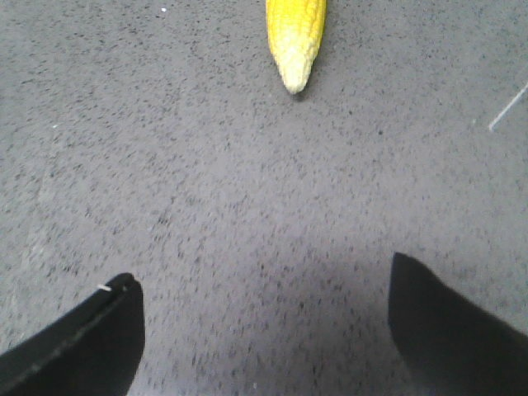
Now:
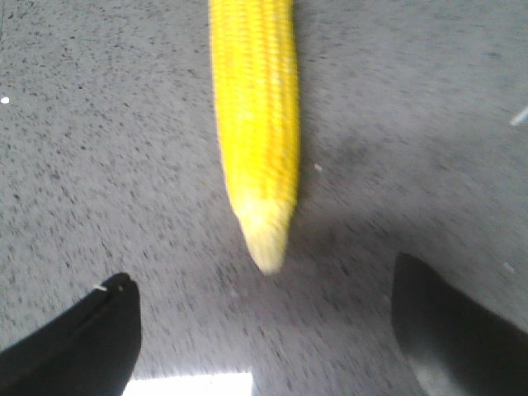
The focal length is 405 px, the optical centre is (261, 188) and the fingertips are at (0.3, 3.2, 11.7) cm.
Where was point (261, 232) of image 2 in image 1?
[294, 59]
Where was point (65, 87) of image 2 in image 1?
out of view
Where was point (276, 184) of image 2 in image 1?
[309, 25]
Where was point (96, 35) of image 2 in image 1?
out of view
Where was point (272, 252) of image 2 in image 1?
[300, 74]
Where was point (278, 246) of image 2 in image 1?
[304, 70]
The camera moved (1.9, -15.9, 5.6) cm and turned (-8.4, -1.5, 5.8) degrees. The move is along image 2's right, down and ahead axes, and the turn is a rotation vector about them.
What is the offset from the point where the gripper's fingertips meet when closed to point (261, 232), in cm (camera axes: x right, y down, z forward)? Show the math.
In image 1: (294, 59)
Lens distortion: small
Corrected for the turn = (294, 59) rotated by (8.4, 1.5, -5.8) degrees = (290, -14)
Parallax in y = -14 - 232 = -246 px
Pixels from centre = -14 - 188 = -202 px
Depth = (focal length * move down - pixels from centre * move ahead) / parallax = (405 * (-15.9) - (-202) * 5.6) / (-246) = (-6439.5 - (-1131.2)) / (-246) = -5308.3 / (-246) = 21.6 cm
Right of the camera = (x - centre x) * depth / focal length = (261 - 261) * 21.6 / 405 = 0.0 cm
Down from the camera = (y - centre y) * depth / focal length = (232 - 188) * 21.6 / 405 = 2.3 cm
From the fingertips = (right, down, depth) - fingertips = (0.0, 2.3, 21.6) - (0.3, 3.2, 11.7) = (-0.3, -0.9, 9.9) cm
If I closed now, would that point be between the fingertips? no
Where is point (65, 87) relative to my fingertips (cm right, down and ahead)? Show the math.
In image 1: out of view, so can't triangulate
Estimated depth ≈ 27.2 cm
Right of the camera ≈ -13.0 cm
Down from the camera ≈ -6.7 cm
From the fingertips = (right, down, depth) - fingertips = (-13.0, -6.7, 27.2) - (0.3, 3.2, 11.7) = (-13.3, -9.9, 15.5) cm
If I closed now, would that point be between the fingertips? no
